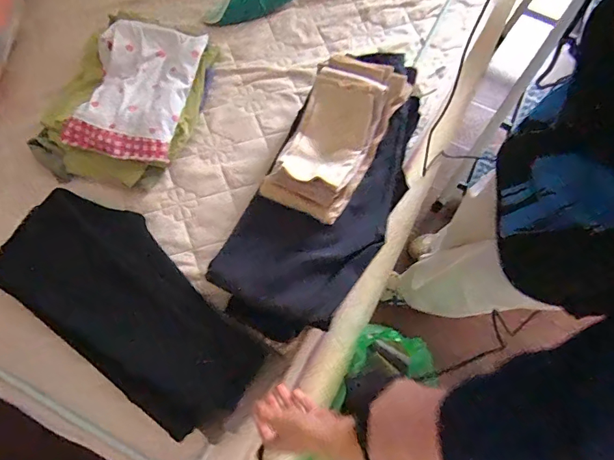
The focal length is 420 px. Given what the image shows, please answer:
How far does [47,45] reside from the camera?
0.850 m

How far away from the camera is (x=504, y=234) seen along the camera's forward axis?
0.701 metres

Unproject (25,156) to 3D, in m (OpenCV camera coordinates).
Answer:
(-0.501, -0.131, 0.755)

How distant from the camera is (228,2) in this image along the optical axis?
799mm

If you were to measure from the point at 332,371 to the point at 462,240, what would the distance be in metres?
0.435

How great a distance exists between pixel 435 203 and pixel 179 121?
83.7 centimetres

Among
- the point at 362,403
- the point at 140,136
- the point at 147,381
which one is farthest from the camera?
the point at 362,403

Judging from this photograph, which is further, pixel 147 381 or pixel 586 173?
pixel 147 381

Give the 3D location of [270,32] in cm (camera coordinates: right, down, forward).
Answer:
(-7.1, -39.0, 83.5)

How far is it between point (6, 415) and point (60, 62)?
2.212 feet

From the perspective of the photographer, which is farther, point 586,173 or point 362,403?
point 362,403

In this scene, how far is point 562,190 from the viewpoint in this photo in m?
0.570

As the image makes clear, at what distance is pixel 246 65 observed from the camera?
32.10 inches

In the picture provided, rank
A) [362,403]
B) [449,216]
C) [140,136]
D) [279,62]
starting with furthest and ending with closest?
[449,216]
[362,403]
[279,62]
[140,136]

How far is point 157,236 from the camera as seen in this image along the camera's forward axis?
0.727m

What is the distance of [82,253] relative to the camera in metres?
0.686

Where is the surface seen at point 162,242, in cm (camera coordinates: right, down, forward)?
(-24.8, 2.1, 72.6)

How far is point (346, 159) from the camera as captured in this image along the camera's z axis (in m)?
0.646

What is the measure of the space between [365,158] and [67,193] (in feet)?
1.634

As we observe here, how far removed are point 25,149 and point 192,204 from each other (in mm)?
321

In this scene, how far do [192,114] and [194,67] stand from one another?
80 millimetres

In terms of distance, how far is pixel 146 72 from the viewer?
75.9cm

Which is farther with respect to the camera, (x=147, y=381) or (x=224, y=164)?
(x=224, y=164)
